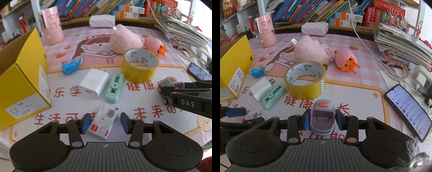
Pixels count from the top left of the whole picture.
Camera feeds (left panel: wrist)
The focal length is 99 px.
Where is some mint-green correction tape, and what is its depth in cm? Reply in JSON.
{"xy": [114, 90], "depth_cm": 18.3}
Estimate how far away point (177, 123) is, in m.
0.154
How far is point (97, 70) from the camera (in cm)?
19.7
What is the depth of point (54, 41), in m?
0.328
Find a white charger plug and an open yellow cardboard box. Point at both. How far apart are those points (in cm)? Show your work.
White charger plug: pixel (94, 83), depth ≈ 17.8 cm
Open yellow cardboard box: pixel (22, 84), depth ≈ 10.7 cm
Offset in the image plane ≈ 10.1 cm
Depth offset = 17.8 − 10.7 = 7.1 cm
Total distance = √(offset in the image plane² + depth offset²) = √(10.1² + 7.1²) = 12.3 cm
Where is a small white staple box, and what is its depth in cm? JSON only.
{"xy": [103, 122], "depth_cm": 14.8}
